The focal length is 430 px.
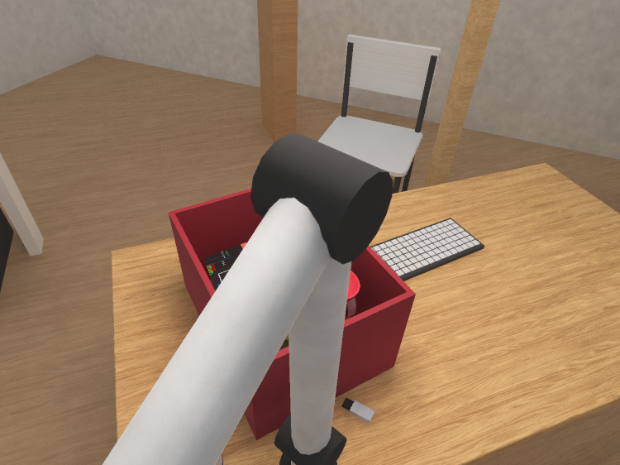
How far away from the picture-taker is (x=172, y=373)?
241 millimetres

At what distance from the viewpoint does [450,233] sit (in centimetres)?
114.1

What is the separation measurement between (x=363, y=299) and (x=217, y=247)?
13.59 inches

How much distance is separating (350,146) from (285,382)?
4.768 ft

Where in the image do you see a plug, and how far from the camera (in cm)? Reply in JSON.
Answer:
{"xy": [358, 409], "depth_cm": 76.7}

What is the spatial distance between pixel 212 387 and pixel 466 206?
1164mm

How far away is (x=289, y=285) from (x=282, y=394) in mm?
474

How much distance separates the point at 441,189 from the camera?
132.4cm

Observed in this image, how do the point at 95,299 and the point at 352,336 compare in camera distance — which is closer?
the point at 352,336

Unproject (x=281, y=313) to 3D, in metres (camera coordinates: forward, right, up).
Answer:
(0.259, -0.017, -0.049)

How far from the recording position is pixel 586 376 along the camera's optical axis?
0.85 m

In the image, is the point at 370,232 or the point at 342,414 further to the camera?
the point at 342,414

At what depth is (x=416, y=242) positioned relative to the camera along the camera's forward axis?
111.1 cm

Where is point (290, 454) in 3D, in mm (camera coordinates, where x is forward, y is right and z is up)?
(590, -27, -308)

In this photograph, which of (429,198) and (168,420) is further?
(429,198)

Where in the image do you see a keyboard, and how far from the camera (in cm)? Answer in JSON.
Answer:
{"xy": [426, 248], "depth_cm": 109.3}

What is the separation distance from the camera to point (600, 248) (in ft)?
3.75

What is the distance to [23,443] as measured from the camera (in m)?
1.36

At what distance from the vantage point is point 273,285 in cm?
25.9
